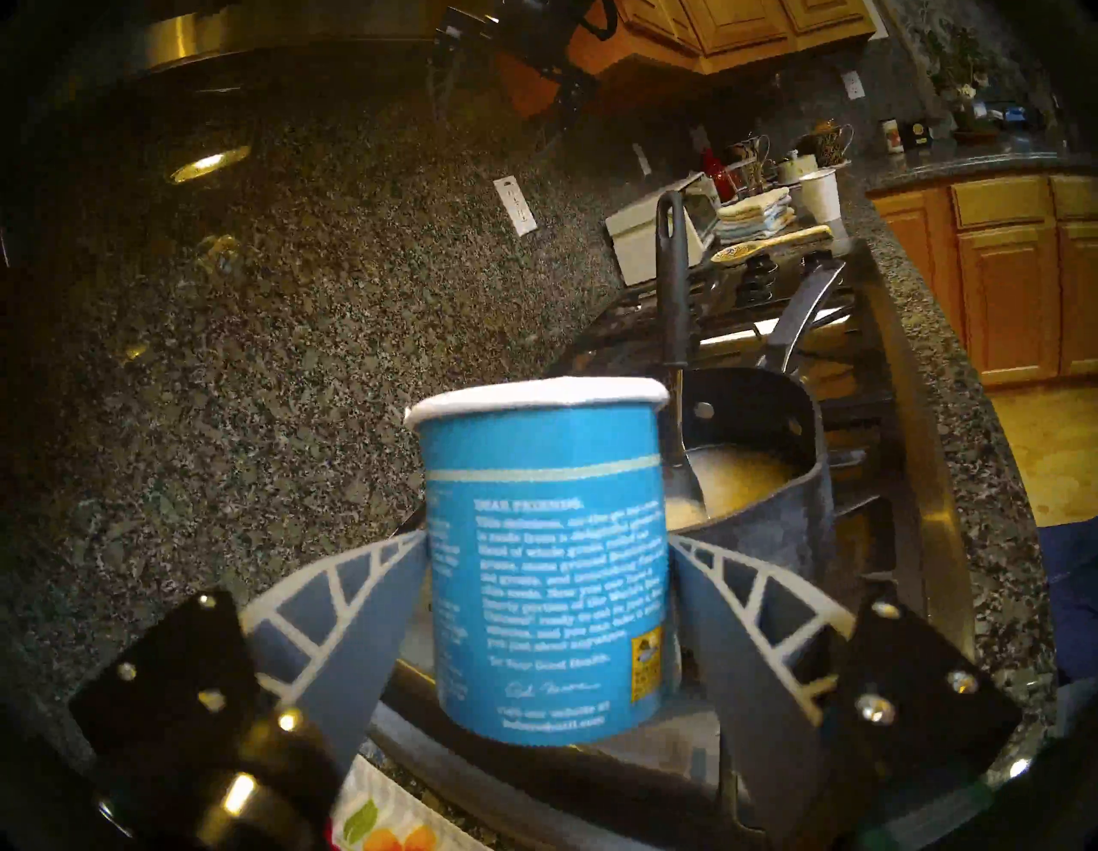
| the blue cup width estimate (cm) | 6 |
| the speckled granite backsplash at (226, 344)–the blue cup at (547, 536) distance (cm) | 48 |
| the speckled granite backsplash at (226, 344) z distance from camera (cm) | 40 |
